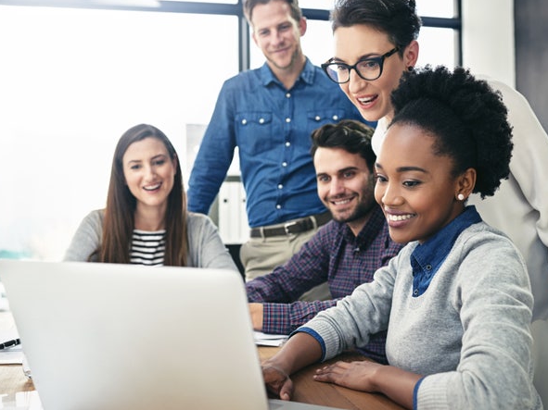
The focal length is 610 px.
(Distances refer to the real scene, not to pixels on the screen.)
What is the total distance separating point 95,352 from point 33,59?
3.10m

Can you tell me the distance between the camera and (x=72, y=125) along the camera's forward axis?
3.47 m

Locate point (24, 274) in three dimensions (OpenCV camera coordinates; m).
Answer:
(-0.31, 0.09, 0.75)

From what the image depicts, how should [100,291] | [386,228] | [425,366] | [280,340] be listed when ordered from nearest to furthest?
[100,291]
[425,366]
[280,340]
[386,228]

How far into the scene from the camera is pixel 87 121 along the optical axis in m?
3.48

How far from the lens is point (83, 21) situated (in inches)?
137

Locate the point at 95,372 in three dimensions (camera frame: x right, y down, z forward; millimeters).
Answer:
(-221, 208, 745)

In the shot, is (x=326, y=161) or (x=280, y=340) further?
(x=326, y=161)

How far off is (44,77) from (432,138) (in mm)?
2900

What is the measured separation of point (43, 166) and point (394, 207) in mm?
2816

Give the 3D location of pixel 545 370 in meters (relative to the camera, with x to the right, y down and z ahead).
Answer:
(0.50, 0.31, 1.14)

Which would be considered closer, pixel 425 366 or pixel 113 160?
pixel 425 366

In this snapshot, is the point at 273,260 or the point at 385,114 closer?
the point at 385,114

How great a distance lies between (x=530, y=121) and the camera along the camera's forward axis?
1.47 meters

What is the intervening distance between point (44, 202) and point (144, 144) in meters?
1.49

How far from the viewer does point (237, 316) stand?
0.62m

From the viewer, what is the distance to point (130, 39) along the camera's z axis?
3.53 meters

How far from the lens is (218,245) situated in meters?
2.18

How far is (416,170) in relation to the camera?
1.09 meters

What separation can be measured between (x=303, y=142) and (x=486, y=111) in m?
1.74

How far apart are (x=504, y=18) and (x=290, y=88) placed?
1606 mm

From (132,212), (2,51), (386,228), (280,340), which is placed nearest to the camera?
(280,340)

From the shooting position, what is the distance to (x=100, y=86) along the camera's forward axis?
3.48m
